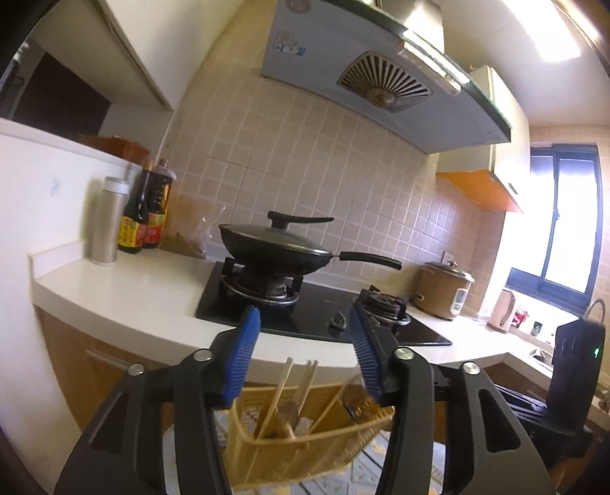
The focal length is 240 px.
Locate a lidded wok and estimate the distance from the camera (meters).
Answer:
[279,251], 0.492 meters

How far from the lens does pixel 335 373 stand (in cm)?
36.4

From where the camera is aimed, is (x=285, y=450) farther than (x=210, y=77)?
No

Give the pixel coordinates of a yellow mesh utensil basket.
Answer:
[305,445]

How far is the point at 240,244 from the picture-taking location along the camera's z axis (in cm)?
50.6

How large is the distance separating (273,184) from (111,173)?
57.4cm

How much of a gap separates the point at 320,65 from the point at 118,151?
726mm

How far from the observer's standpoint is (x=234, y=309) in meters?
0.448

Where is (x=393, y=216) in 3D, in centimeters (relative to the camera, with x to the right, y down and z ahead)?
(40.4, -16.5, 101.2)

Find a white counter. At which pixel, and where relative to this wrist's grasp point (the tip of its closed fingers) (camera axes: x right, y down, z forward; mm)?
[125, 300], offset (-312, 48, 183)

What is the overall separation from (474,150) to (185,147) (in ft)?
4.017

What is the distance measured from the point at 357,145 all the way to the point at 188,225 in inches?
29.30

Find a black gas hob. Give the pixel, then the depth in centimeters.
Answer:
[305, 308], 59.1 centimeters

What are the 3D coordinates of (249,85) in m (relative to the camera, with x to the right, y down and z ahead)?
(-0.220, -0.666, 0.737)

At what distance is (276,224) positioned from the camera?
608mm

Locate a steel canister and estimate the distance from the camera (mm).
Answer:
(107, 224), 377 mm

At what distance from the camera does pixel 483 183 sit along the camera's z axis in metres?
0.860

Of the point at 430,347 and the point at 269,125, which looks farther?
the point at 269,125

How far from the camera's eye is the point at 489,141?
62.0 centimetres

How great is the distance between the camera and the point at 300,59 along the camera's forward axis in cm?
60.4

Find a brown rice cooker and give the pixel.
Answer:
[443,295]

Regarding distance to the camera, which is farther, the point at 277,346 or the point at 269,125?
the point at 269,125

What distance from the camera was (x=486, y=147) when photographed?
0.718 meters
